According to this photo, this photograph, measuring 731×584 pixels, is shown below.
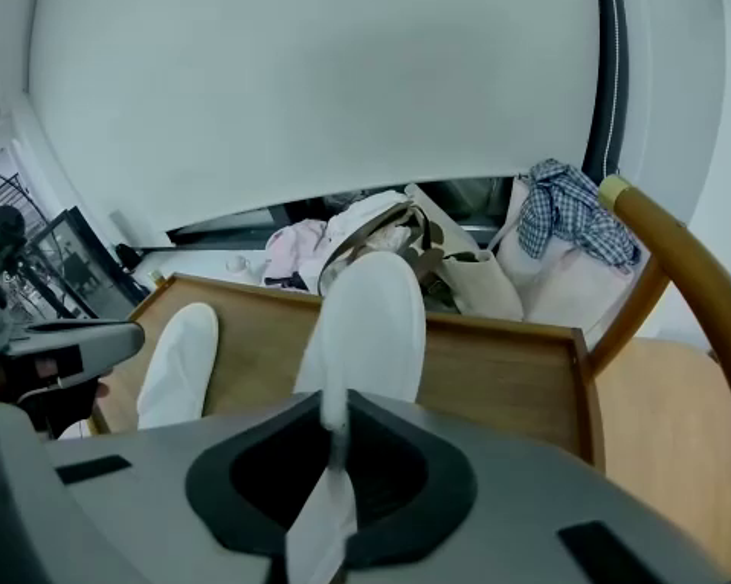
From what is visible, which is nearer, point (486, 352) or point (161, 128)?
point (486, 352)

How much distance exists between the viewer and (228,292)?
1.026 ft

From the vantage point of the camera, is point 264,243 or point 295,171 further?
point 264,243

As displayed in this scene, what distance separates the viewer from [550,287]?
1.238ft

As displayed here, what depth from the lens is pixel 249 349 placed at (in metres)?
0.24

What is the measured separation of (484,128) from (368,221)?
0.33m

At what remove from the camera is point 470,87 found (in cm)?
34.7

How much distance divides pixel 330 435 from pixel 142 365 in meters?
0.34

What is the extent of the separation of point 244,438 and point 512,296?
0.43 metres

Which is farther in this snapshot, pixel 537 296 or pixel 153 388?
pixel 537 296

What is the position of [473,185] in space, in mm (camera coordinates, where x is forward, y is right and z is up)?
(717, 377, 360)

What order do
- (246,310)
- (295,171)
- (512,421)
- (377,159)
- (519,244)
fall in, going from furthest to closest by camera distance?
(295,171) → (377,159) → (519,244) → (246,310) → (512,421)

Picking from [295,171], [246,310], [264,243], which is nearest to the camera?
[246,310]

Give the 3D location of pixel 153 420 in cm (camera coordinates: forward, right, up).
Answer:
(16.7, -21.9, -13.9)

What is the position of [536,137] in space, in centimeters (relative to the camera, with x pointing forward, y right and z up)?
(38.5, 37.9, 32.6)

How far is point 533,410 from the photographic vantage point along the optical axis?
147 mm

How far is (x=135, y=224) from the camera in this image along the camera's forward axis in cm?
93.0

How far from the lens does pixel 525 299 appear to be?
0.45m

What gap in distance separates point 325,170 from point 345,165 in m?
0.06

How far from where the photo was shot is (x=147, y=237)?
3.302ft

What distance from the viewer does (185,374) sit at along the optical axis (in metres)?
0.20

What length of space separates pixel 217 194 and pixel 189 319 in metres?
0.61

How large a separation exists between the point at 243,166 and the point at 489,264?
683 millimetres
